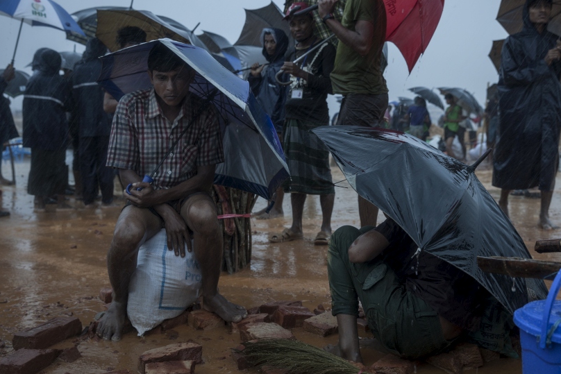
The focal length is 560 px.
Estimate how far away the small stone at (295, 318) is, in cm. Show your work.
Edges: (273, 313), (314, 315)
Actual span ≈ 24.8 cm
Span in pixels = √((314 - 273)² + (315 - 313)²) = 41 px
Distance = focal length · actual span / span in pixels = 560 · 24.8 / 41 = 338.7 cm
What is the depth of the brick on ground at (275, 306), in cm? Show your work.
Edges: (257, 311), (301, 301)
Actual span ≈ 27.6 cm
Span in pixels = √((301 - 257)² + (311 - 301)²) = 45 px
Distance = focal length · actual span / span in pixels = 560 · 27.6 / 45 = 343.5 cm
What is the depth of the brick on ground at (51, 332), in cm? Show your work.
Edges: (13, 347), (80, 321)
Actual span ≈ 39.2 cm
Span in pixels = √((80 - 13)² + (347 - 321)²) = 72 px
Distance = focal length · actual span / span in pixels = 560 · 39.2 / 72 = 304.9 cm
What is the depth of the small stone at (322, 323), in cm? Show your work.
Edges: (303, 323), (337, 323)
Actual span ≈ 20.1 cm
Span in pixels = 337 - 303 = 34 px
Distance = focal length · actual span / span in pixels = 560 · 20.1 / 34 = 331.1 cm
